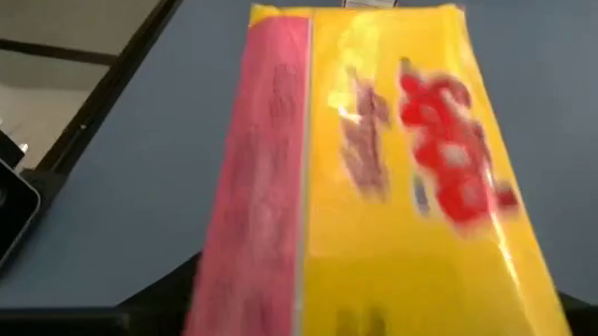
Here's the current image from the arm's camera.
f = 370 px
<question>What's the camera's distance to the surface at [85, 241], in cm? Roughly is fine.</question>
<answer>About 17cm</answer>
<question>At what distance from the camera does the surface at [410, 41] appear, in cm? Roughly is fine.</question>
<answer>About 8cm</answer>
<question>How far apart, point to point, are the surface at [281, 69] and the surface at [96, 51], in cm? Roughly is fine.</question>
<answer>About 163cm</answer>
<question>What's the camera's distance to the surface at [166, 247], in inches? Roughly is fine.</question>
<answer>About 7in</answer>
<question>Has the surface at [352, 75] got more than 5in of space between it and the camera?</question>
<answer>No</answer>
